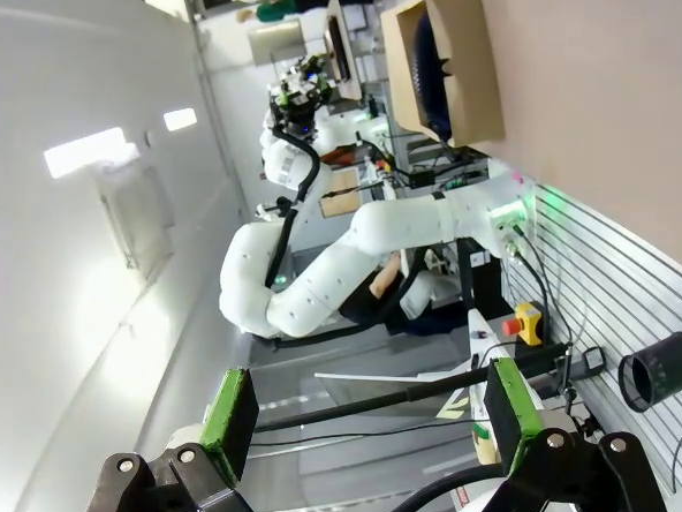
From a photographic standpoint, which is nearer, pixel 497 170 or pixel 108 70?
pixel 497 170

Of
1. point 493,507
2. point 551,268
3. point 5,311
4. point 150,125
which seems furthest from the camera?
point 150,125

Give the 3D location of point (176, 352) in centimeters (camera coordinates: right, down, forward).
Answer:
(-121.9, 70.8, 290.0)

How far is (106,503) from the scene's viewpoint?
7.7 centimetres

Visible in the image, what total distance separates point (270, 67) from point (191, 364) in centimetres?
393.3

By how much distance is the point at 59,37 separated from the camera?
2043 mm

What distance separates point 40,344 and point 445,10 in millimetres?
2047

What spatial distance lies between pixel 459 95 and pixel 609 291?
40.9cm

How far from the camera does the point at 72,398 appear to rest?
5.572 ft

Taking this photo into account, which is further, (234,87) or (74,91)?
(234,87)

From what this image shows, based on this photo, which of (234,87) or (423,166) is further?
(234,87)

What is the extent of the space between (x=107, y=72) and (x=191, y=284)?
1.91 m

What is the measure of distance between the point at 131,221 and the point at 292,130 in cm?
217.4

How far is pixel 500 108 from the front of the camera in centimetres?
56.4

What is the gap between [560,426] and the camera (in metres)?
0.10

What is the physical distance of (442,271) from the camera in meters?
2.91

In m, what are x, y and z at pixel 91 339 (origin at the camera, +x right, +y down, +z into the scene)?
(-1.365, 0.448, 1.987)

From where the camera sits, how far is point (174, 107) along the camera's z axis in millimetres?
3947

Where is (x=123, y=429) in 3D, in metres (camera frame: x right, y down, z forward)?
(-1.232, 0.972, 2.016)

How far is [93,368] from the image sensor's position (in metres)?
1.94

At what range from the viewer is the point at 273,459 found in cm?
343.3

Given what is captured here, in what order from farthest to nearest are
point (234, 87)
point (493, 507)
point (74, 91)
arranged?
1. point (234, 87)
2. point (74, 91)
3. point (493, 507)

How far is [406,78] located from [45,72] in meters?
2.36
